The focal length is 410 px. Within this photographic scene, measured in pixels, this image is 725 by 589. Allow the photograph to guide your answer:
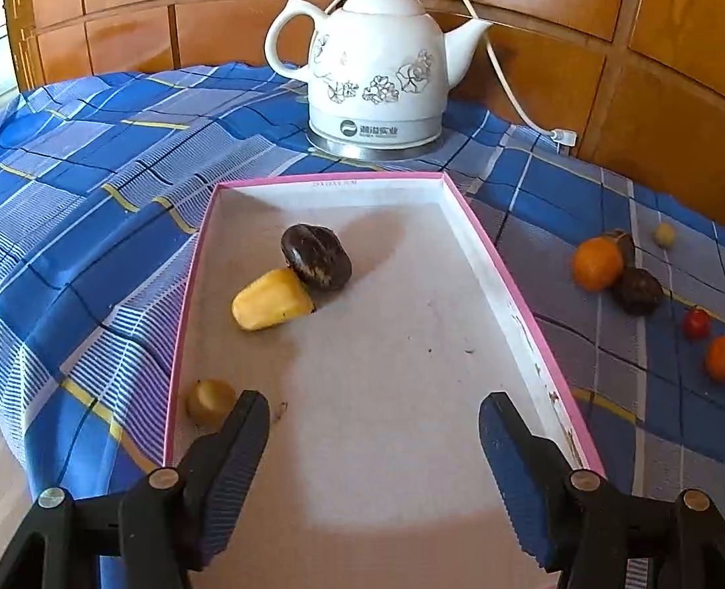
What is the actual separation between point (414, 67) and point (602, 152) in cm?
30.5

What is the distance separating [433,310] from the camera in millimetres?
253

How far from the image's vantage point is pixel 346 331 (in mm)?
239

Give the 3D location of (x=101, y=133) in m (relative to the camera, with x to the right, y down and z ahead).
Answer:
(-0.375, -0.228, 0.463)

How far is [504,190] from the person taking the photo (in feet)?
1.189

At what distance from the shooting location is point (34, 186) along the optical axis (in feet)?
1.216

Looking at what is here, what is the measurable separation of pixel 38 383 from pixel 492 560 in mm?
264

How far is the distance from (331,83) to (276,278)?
0.235m

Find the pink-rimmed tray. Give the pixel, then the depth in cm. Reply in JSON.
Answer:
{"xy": [516, 304], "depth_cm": 22.5}

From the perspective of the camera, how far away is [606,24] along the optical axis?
34.7 cm

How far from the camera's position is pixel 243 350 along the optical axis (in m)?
0.224

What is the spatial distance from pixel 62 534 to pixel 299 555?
0.120 meters

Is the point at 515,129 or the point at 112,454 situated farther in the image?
the point at 515,129

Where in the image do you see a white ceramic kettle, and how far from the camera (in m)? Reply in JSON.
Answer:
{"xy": [376, 72], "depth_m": 0.334}

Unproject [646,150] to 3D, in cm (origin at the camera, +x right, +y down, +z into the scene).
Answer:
(37.7, -19.2, 42.3)

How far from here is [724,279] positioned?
31.3 cm

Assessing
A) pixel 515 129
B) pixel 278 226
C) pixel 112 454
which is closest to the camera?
pixel 112 454

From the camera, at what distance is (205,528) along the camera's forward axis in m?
0.066

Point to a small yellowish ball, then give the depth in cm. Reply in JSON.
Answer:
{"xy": [209, 402], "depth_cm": 17.6}

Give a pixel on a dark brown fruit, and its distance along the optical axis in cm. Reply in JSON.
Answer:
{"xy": [315, 255], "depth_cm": 24.0}

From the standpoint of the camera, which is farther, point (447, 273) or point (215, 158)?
point (215, 158)
